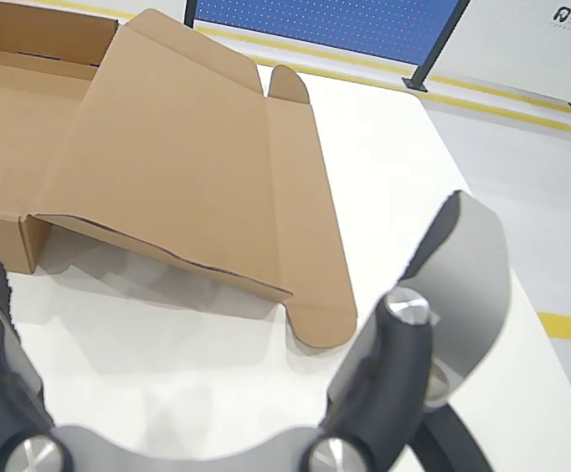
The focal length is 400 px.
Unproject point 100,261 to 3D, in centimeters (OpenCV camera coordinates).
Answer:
(-14.7, 2.3, 30.5)

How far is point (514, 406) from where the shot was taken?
1.163 ft

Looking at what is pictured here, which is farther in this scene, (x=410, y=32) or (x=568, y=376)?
(x=410, y=32)

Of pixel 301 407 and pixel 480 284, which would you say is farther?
pixel 301 407

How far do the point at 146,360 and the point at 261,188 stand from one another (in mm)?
193

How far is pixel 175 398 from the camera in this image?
26.6 centimetres

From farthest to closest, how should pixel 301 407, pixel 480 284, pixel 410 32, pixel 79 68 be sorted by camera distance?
pixel 410 32
pixel 79 68
pixel 301 407
pixel 480 284

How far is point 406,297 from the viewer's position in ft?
0.290

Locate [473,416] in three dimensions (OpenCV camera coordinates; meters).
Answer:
(0.136, 0.132, 0.336)

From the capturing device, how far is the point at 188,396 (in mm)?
270

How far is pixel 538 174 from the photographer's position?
7.322 ft

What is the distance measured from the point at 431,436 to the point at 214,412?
212 millimetres

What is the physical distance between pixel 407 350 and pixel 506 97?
3.135 metres

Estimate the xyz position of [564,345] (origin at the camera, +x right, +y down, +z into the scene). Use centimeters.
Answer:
(90.2, 35.5, 151.8)

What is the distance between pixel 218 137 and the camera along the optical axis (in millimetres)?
397

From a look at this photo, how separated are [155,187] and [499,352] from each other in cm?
31.8

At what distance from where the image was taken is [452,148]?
2163 millimetres

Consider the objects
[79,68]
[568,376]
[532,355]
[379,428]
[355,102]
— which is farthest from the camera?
[568,376]

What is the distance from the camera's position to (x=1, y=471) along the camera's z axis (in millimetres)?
56

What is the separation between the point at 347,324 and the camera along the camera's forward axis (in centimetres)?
34.0

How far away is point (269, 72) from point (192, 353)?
1.332 ft

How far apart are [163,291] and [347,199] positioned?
0.746 ft

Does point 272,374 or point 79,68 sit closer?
point 272,374
